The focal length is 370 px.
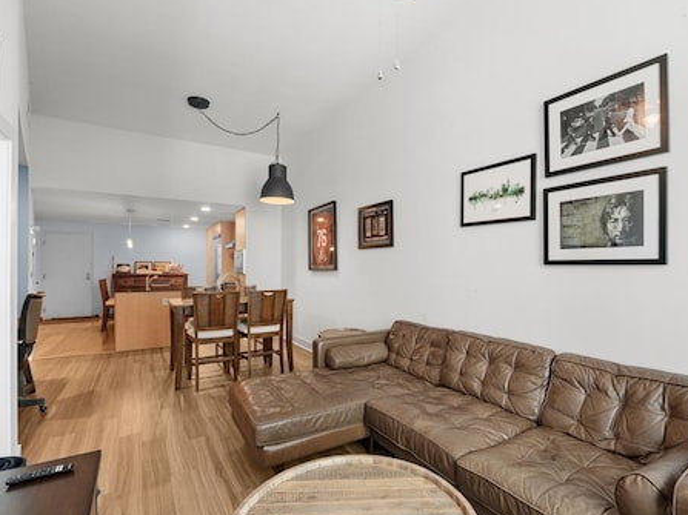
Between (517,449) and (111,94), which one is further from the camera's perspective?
(111,94)

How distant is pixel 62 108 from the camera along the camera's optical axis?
435cm

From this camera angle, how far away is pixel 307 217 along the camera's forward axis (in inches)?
201

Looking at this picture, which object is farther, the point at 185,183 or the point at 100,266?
the point at 100,266

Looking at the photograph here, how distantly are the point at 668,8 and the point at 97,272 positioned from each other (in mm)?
10068

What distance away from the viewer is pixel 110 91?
156 inches

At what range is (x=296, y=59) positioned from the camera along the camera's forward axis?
11.2 feet

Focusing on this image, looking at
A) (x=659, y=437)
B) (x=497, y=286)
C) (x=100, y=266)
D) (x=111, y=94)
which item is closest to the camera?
(x=659, y=437)

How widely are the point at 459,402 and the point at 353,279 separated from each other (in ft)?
7.06

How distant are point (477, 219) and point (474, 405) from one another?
4.12 feet

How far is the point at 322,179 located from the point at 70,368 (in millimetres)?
3645

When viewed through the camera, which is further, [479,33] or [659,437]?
[479,33]

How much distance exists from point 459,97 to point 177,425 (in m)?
3.23

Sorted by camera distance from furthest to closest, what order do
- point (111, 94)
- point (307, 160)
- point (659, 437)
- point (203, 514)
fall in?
point (307, 160) > point (111, 94) > point (203, 514) > point (659, 437)

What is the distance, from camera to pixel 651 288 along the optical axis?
1.69 m

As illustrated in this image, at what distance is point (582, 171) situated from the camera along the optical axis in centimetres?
198

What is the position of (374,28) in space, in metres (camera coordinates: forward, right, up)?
(2.99, 0.26, 1.75)

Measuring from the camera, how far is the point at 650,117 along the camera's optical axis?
1.72 meters

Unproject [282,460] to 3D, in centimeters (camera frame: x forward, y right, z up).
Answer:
(195, -32, -111)

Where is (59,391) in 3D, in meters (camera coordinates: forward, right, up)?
(3.59, -2.65, -1.28)

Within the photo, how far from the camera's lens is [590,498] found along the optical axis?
1183 millimetres

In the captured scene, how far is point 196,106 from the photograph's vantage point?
4.24 metres

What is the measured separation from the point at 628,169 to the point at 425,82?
1.80 m
